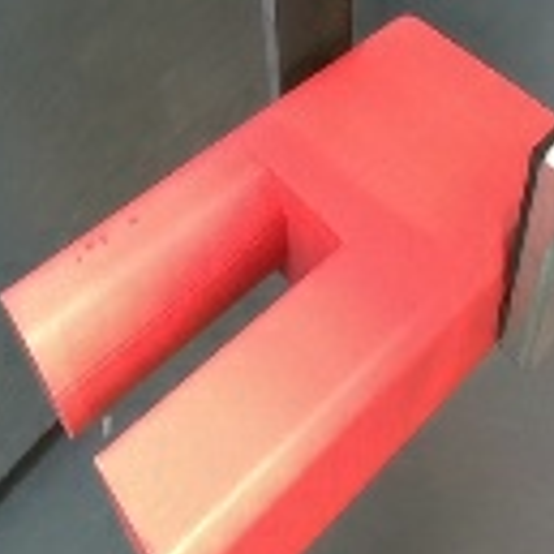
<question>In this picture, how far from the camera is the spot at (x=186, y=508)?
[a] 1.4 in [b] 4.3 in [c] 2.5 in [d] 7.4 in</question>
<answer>[b]</answer>
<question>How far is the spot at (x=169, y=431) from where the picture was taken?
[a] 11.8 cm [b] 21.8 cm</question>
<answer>[a]</answer>
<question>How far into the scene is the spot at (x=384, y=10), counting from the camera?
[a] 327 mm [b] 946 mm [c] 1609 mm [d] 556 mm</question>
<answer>[a]</answer>
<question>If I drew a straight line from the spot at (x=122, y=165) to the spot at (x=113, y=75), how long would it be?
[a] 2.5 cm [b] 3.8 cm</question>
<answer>[a]</answer>
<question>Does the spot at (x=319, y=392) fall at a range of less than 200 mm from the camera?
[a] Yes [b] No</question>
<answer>[a]</answer>
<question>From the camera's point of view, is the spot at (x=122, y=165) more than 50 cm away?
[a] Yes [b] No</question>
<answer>[b]</answer>
